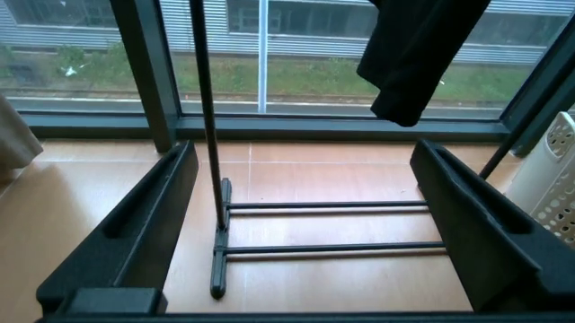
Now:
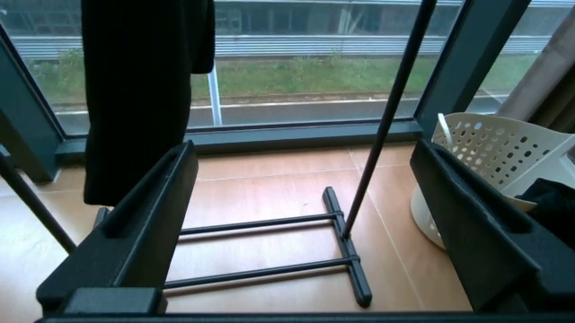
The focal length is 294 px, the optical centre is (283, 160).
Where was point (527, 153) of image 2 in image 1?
out of view
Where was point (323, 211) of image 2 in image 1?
[414, 199]
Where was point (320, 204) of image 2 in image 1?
[410, 193]
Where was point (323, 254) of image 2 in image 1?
[419, 236]
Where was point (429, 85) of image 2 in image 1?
[518, 91]
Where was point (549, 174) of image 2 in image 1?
out of view
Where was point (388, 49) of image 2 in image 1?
[485, 54]
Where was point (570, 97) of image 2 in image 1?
out of view
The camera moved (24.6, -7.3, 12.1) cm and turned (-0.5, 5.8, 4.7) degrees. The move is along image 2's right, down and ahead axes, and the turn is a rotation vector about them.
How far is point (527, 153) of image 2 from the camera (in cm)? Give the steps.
Same point in image 1: out of view, so can't triangulate
Estimated depth ~ 92.4 cm
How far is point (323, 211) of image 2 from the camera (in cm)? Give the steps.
Same point in image 1: (414, 199)
Lens distortion: small
With the camera's turn undone = (414, 199) rotated by (0.5, -5.8, -4.7) degrees = (382, 186)
Disparity in x = 382 - 323 = 59 px
Pixels from centre = 382 - 283 = 99 px
Depth = (focal length * move right - pixels from centre * move ahead) / disparity = (294 * 24.6 - 99 * 12.1) / 59 = (7232.4 - 1197.9) / 59 = 6034.5 / 59 = 102.3 cm
